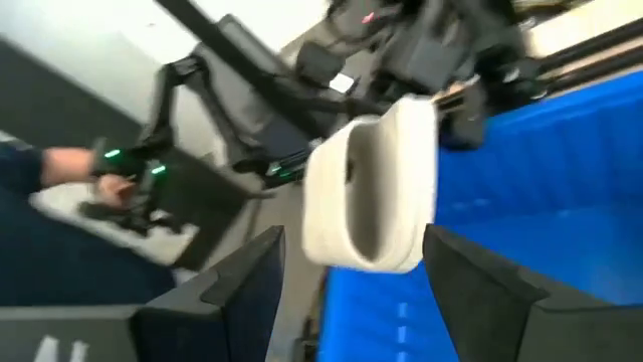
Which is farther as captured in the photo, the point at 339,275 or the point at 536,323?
the point at 339,275

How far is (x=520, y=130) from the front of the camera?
337 millimetres

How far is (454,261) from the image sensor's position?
84 mm

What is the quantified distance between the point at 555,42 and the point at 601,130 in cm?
33.6

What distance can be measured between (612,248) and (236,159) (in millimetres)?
781

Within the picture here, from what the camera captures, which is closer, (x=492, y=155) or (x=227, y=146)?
(x=492, y=155)

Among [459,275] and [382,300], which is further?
[382,300]

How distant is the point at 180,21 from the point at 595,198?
2.122 feet

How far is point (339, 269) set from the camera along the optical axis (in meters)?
0.38

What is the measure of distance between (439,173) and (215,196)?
2.38 metres

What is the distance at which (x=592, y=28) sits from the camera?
528 mm

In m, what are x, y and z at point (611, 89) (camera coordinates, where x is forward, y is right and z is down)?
(0.288, 0.254, -0.082)

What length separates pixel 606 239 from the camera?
1.271 ft

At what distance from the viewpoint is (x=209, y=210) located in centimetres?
260.2

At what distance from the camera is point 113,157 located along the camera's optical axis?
58.6 centimetres

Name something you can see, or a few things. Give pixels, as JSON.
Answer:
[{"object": "pale slide", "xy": [377, 186]}]

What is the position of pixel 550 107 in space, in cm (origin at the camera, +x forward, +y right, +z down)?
(31.7, 22.0, -7.3)

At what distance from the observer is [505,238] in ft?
1.50
